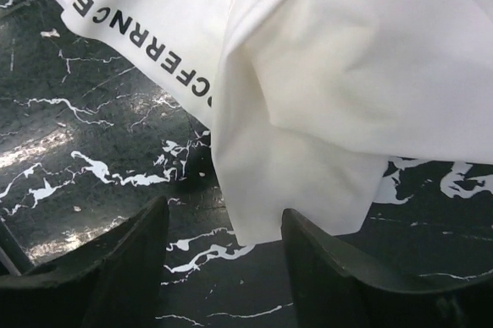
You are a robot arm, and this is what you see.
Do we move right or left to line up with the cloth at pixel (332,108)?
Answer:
right
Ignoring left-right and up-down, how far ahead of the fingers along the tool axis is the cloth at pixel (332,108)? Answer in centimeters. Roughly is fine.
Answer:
1 cm
